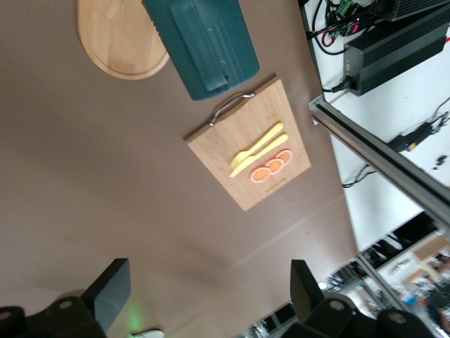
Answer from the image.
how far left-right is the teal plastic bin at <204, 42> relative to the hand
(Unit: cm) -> Approximately 0.7 centimeters to the left.
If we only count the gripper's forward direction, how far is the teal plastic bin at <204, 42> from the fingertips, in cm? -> 6.3 centimeters from the fingertips.
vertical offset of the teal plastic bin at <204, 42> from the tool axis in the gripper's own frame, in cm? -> The teal plastic bin at <204, 42> is 15.9 centimeters up.
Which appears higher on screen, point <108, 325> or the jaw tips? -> In the image, the jaw tips appear higher than point <108, 325>.
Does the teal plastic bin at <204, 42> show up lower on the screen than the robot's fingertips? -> No.
